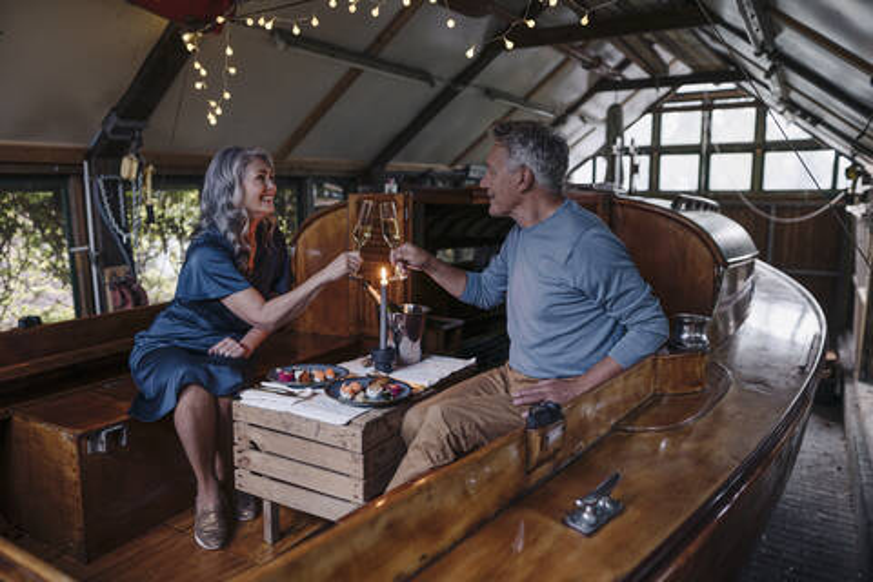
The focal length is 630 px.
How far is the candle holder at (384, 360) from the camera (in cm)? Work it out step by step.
Edge pixels: (387, 346), (387, 374)
True size ≈ 10.7 cm
Apparent size = 374 - 346 = 28 px
Distance = focal length × true size / apparent size = 630 × 10.7 / 28 = 240.8 cm
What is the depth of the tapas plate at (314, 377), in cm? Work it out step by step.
Edge pixels: (268, 375), (349, 375)
True size ≈ 29.4 cm
Apparent size = 349 - 268 = 81 px
Distance = focal length × true size / apparent size = 630 × 29.4 / 81 = 228.7 cm
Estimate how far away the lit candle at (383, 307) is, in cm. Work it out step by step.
Edge pixels: (384, 266), (383, 350)
True size ≈ 30.6 cm
Apparent size = √((384 - 383)² + (350 - 266)²) = 84 px
Distance = focal length × true size / apparent size = 630 × 30.6 / 84 = 229.5 cm
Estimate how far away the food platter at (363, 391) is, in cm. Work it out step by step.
Edge pixels: (325, 391), (412, 391)
True size ≈ 29.6 cm
Apparent size = 412 - 325 = 87 px
Distance = focal length × true size / apparent size = 630 × 29.6 / 87 = 214.3 cm
